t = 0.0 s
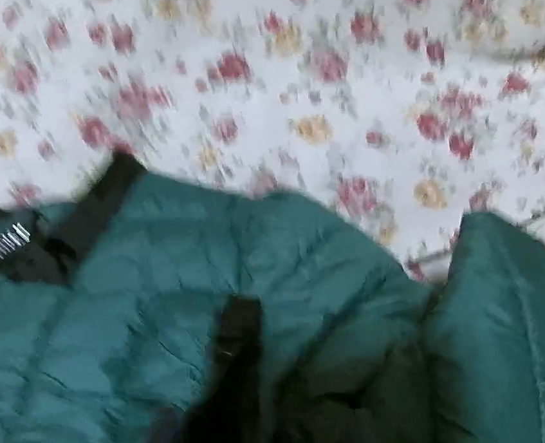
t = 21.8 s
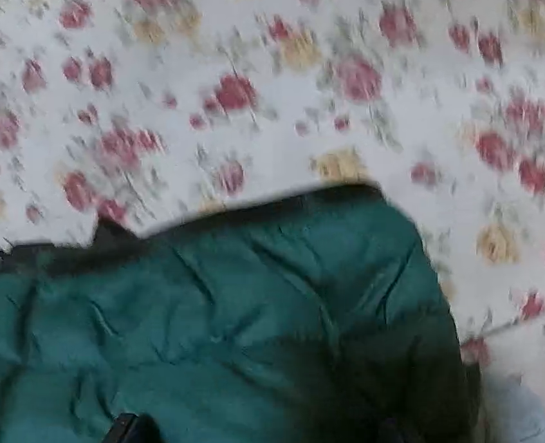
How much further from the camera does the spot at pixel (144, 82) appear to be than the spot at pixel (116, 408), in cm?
12.4 cm

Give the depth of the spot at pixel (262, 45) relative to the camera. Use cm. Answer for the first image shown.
29.7 cm

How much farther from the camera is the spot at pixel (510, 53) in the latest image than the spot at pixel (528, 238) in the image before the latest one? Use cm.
5.4 cm

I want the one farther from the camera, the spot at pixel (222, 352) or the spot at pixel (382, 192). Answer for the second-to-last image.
the spot at pixel (382, 192)

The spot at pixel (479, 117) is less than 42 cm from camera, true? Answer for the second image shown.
yep

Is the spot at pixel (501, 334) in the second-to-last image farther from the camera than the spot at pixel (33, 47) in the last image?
nope

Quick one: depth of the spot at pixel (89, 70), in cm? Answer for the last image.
24.1 cm

